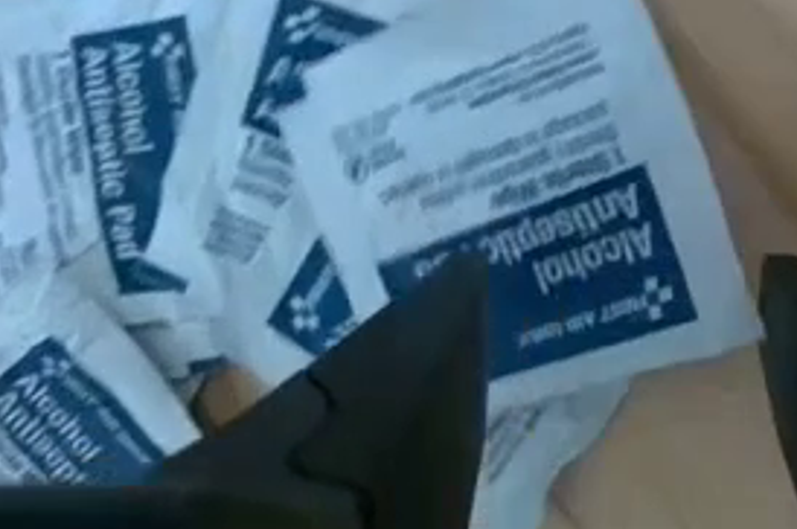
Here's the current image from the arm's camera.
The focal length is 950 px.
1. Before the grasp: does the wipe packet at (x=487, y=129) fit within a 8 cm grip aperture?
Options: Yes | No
Yes
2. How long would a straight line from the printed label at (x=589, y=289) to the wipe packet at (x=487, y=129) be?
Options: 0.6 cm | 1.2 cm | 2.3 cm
2.3 cm
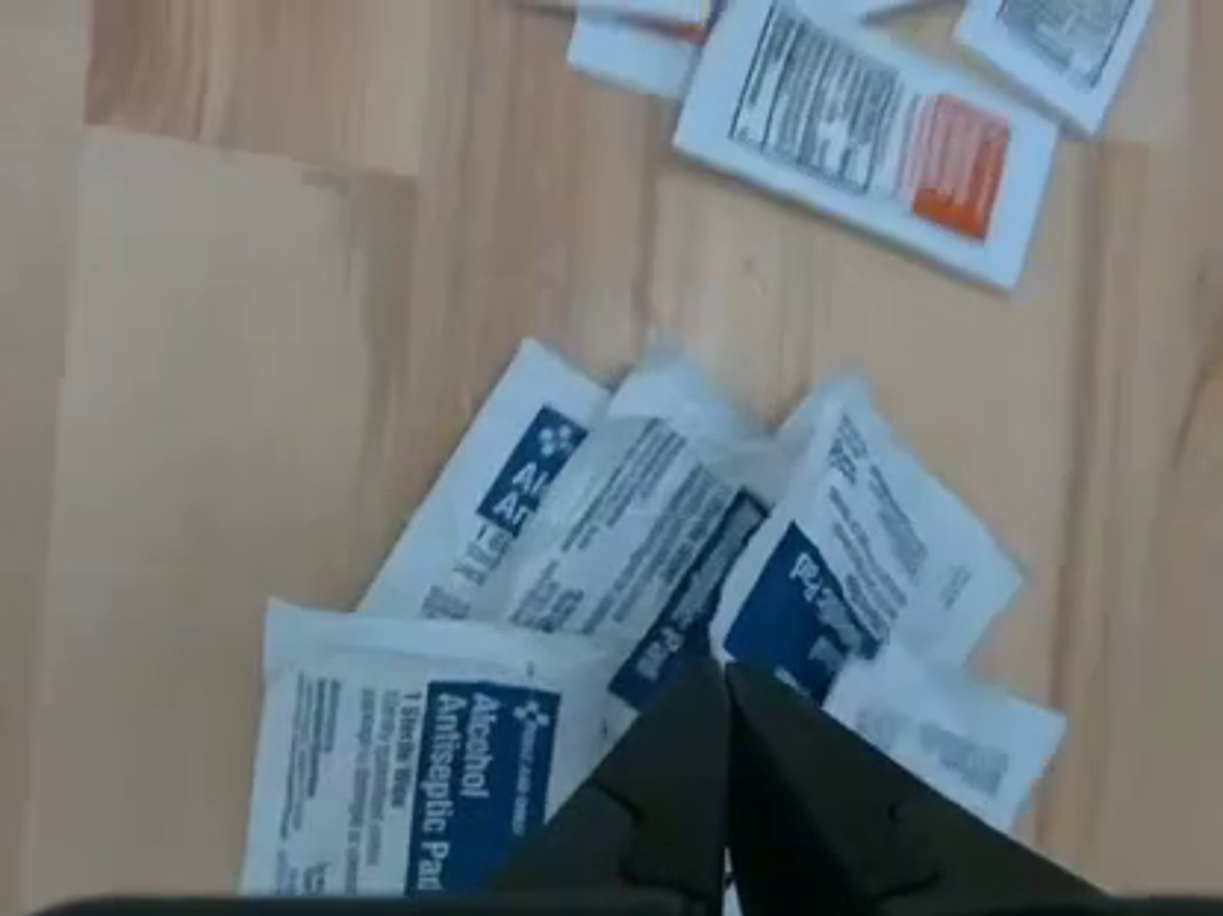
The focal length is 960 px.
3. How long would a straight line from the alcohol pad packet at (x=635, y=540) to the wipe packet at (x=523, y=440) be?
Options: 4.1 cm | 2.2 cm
2.2 cm
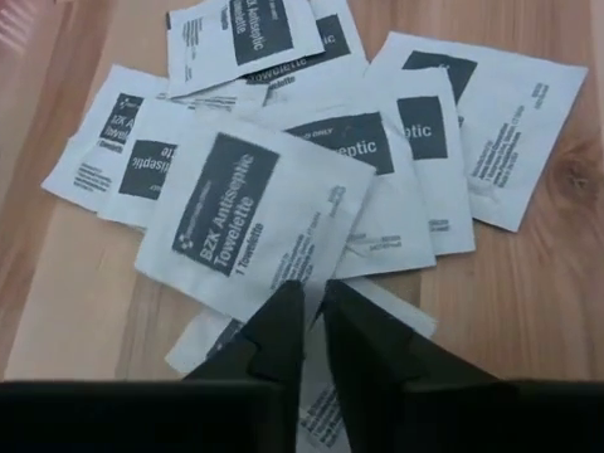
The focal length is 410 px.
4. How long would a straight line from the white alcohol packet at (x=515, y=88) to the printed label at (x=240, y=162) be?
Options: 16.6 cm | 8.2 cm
8.2 cm
